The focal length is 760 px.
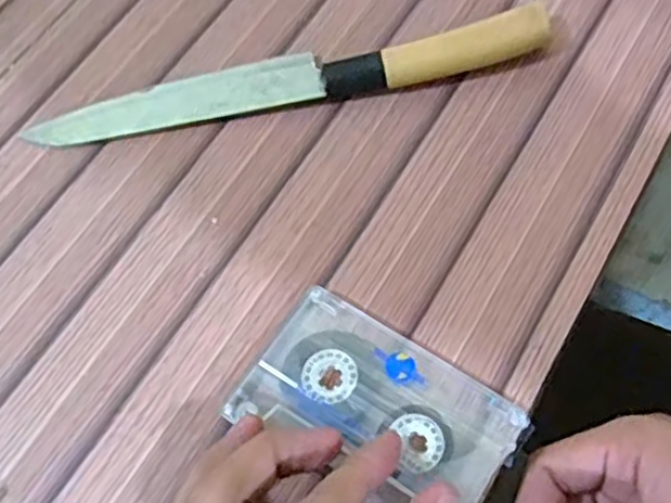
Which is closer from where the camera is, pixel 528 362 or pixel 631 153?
pixel 528 362

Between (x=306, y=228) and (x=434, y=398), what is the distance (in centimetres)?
9.6

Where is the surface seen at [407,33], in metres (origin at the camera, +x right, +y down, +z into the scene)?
(0.036, -0.110, 0.382)

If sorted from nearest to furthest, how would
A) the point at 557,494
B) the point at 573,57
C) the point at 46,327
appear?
the point at 557,494 < the point at 46,327 < the point at 573,57

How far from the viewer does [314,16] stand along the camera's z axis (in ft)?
1.292

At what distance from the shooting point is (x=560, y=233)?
320 mm

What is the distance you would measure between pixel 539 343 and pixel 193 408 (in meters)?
0.140

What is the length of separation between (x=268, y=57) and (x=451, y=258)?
140mm

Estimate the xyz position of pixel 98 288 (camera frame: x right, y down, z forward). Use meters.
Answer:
(-0.100, 0.016, 0.335)

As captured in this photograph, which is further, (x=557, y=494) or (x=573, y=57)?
(x=573, y=57)

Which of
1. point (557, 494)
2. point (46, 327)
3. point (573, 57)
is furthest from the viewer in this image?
point (573, 57)

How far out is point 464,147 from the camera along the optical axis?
34.8cm

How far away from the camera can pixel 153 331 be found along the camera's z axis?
324 millimetres

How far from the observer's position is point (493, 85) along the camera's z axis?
0.364m

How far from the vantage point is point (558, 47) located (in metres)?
0.365

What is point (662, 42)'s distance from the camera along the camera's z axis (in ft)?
1.179

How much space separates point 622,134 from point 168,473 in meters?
0.242

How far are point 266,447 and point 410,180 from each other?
0.139m

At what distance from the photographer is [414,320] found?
0.314 meters

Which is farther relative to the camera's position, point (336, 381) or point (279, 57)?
point (279, 57)

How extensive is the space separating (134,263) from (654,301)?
89.8 centimetres

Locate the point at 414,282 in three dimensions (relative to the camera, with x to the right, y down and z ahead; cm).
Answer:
(3.4, 1.3, 32.1)

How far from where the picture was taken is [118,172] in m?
0.360
